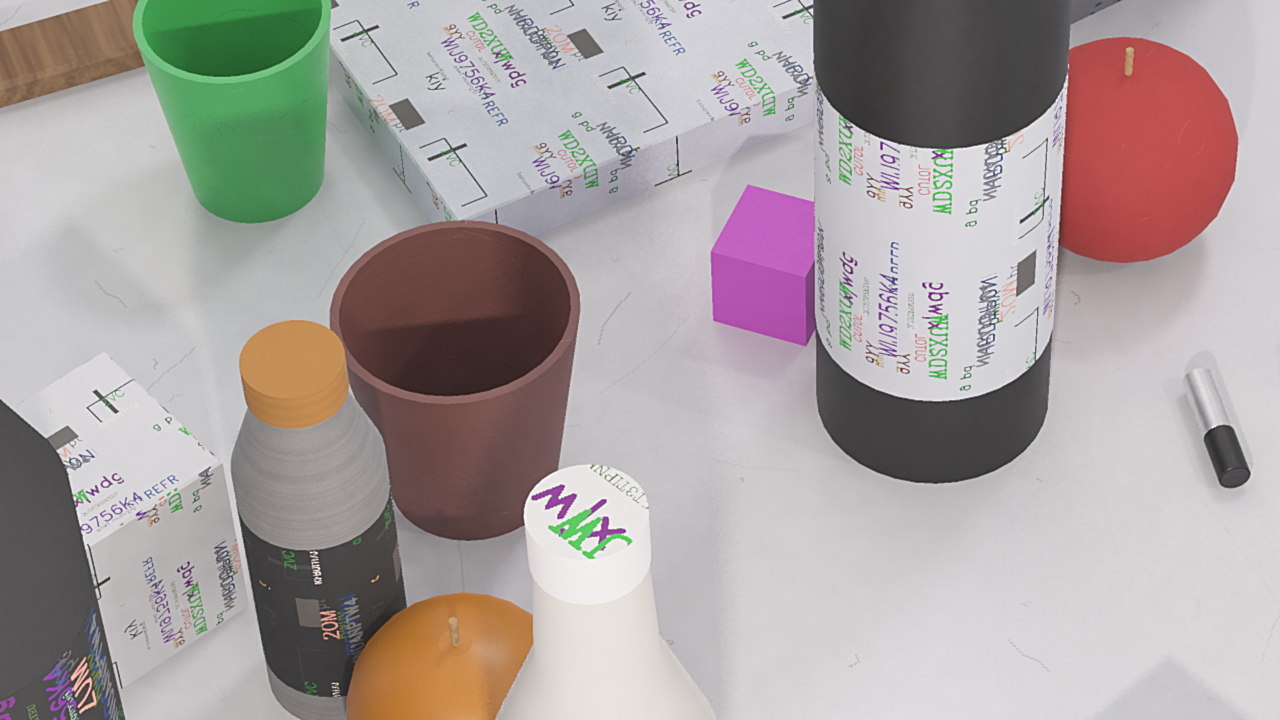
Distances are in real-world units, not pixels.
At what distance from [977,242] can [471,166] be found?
0.225 metres

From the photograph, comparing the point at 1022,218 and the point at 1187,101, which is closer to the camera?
the point at 1022,218

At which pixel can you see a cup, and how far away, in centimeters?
(461, 342), 121.8 centimeters

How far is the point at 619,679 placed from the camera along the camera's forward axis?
0.933 metres

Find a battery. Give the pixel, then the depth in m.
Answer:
[1216,428], 1.210 m

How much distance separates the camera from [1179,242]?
1249 millimetres

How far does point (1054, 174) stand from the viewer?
1.140 metres

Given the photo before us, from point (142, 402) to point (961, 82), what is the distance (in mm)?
271

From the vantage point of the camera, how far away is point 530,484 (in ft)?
3.909

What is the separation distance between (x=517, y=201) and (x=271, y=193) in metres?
0.086

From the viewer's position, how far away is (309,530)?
1.088 m

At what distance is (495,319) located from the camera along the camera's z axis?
1210 millimetres

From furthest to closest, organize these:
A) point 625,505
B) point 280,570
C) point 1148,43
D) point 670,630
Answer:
point 1148,43
point 670,630
point 280,570
point 625,505

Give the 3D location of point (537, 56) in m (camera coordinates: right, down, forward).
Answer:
(-0.036, -0.106, 1.325)

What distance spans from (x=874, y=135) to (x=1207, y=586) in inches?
7.44

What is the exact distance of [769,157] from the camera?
4.321ft

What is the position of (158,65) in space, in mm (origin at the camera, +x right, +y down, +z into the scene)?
(-159, -97, 1250)

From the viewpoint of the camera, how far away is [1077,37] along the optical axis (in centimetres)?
135.2

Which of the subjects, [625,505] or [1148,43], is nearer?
[625,505]
